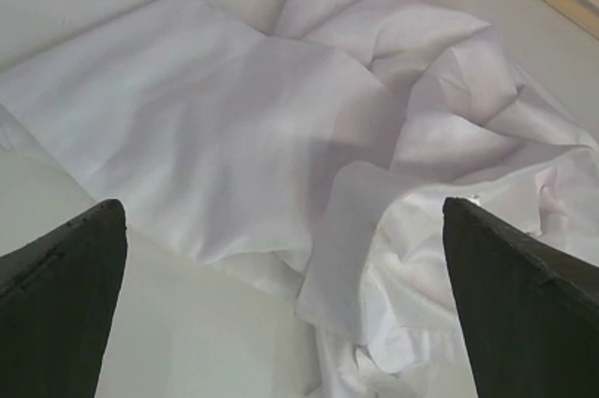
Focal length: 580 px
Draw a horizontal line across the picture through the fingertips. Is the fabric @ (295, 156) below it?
no
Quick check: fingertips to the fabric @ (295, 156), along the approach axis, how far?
about 5.5 inches
